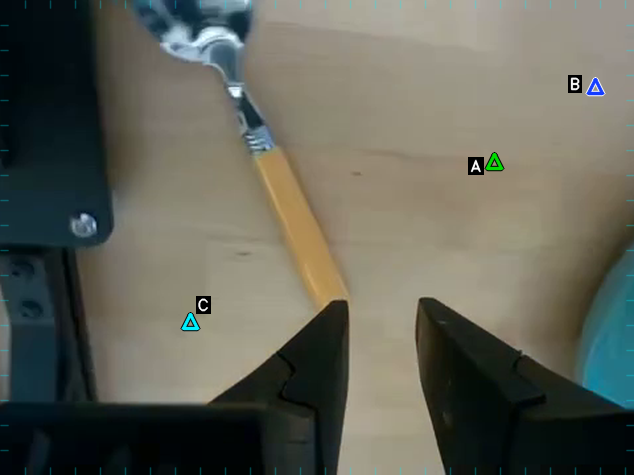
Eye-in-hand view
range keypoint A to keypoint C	171 mm
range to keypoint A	200 mm
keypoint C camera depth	222 mm
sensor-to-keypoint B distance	189 mm
